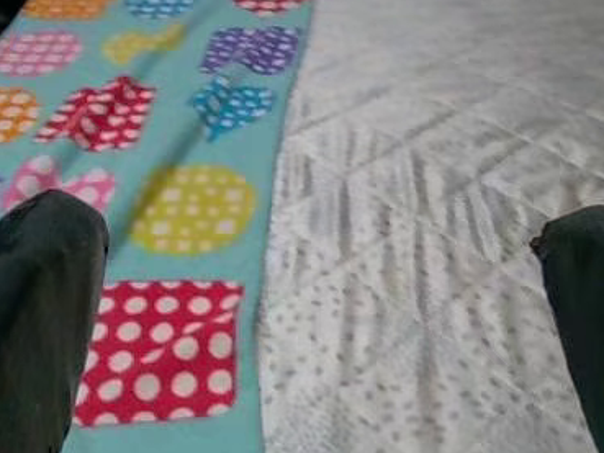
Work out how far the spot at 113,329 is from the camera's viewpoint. 56.4 centimeters
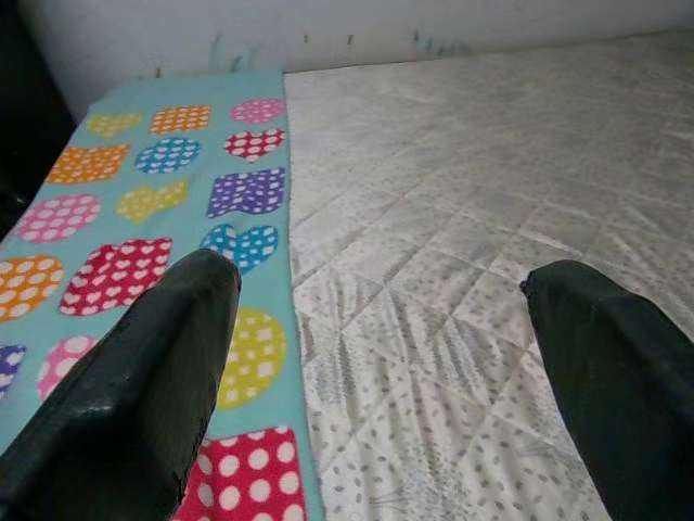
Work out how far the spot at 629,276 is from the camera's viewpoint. 58.6 centimeters
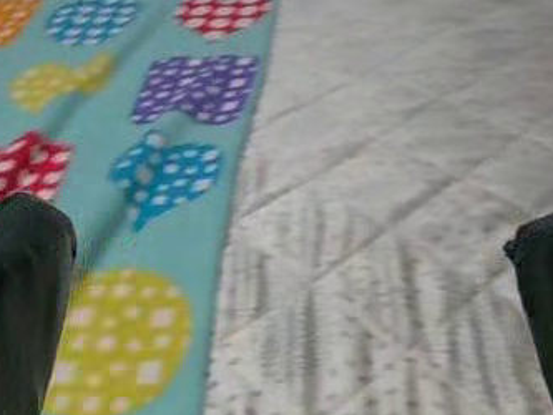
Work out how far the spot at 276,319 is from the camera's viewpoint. 53.5 centimeters
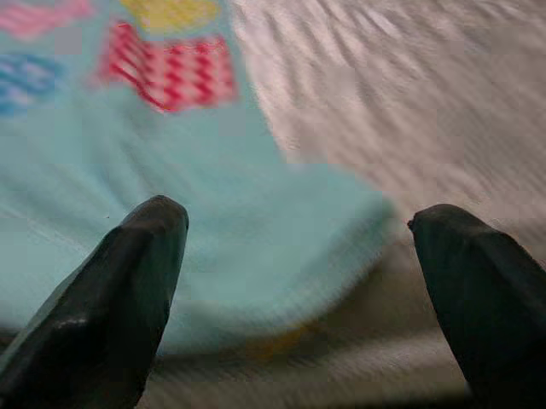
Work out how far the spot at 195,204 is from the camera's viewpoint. 20.1 centimeters
